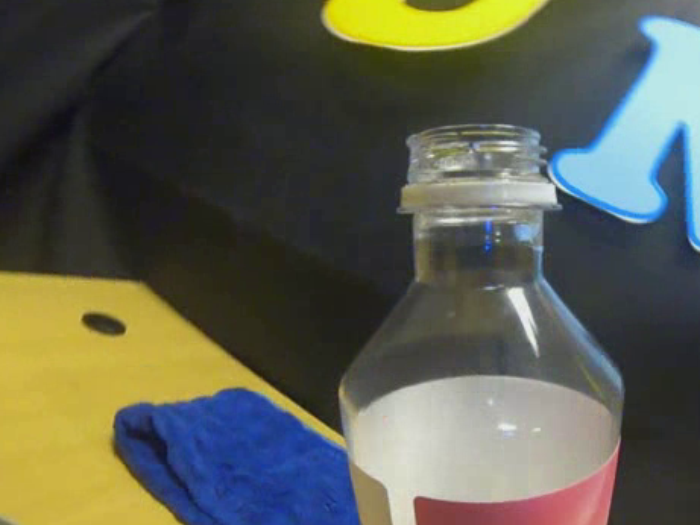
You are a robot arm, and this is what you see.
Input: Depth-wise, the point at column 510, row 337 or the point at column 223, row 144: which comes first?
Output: The point at column 510, row 337.
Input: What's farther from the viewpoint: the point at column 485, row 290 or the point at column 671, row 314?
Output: The point at column 671, row 314.
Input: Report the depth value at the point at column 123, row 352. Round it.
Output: 43 cm.
